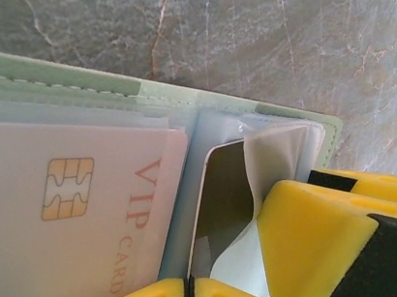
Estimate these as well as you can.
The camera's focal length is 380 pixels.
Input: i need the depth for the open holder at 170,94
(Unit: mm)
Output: 83 mm
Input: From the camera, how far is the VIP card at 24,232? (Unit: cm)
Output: 6.2 cm
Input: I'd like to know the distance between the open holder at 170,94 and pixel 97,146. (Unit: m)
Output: 0.023 m
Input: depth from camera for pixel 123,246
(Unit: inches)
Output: 3.1 in
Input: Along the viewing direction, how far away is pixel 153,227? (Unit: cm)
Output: 8.4 cm
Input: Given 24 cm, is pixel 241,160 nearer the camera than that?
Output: Yes
